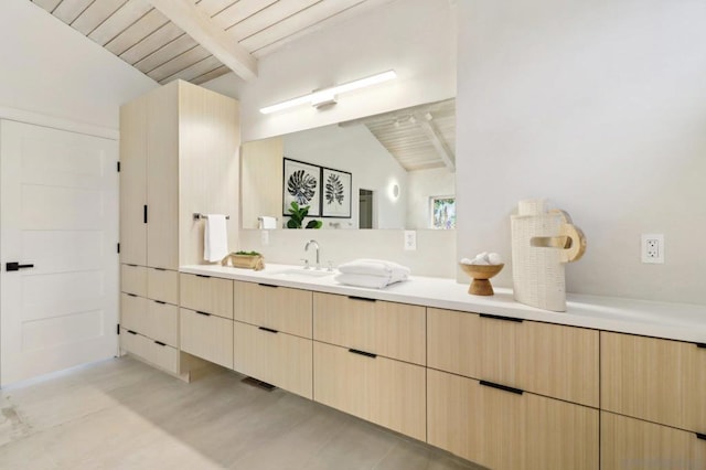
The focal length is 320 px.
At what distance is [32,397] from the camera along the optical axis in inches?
94.0

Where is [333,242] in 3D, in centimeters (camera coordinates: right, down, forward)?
(-15, 6, 252)

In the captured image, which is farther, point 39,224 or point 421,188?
point 39,224

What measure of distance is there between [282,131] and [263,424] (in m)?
2.21

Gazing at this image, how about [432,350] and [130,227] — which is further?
[130,227]

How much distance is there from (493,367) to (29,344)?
3.47m

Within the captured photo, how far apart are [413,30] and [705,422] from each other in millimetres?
2293

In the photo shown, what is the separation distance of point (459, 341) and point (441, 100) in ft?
4.71

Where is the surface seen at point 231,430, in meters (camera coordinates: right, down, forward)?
(-0.76, 1.21, 2.01)

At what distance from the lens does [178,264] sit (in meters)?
2.60

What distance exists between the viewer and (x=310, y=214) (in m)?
2.66

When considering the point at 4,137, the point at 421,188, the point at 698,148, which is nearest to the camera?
the point at 698,148

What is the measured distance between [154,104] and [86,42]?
0.94 m

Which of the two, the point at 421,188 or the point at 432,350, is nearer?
the point at 432,350

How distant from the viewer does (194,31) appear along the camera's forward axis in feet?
8.10

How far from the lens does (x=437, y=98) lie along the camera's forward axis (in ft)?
6.63

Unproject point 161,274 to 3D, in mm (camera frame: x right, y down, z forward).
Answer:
(-1617, 331, 2738)

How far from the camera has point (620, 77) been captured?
142cm

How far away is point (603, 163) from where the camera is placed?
57.6 inches

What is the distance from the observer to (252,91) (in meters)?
3.00

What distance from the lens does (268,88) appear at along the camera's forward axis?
2.87 metres

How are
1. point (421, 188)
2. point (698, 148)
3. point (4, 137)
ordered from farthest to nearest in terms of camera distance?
1. point (4, 137)
2. point (421, 188)
3. point (698, 148)

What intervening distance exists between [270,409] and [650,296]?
7.37 feet
